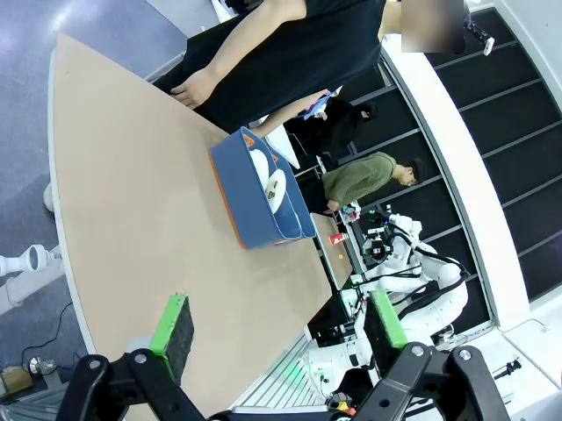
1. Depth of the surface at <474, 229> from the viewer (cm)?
410.6 cm
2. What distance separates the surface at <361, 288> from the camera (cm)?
256.5 cm
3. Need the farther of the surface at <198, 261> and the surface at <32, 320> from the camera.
the surface at <32, 320>
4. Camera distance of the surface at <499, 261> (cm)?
397.1 cm
